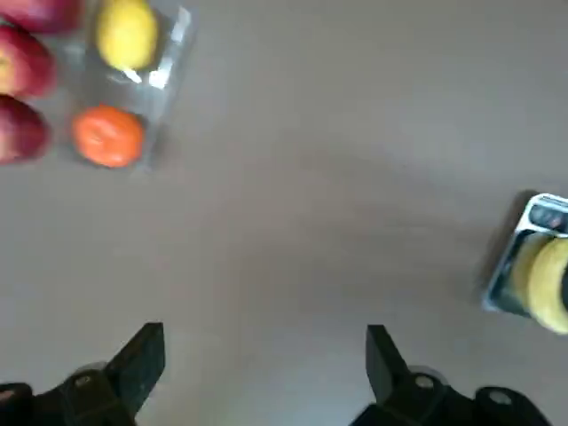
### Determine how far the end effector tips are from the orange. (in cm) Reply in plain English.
The distance from the fingertips to the orange is 38cm.

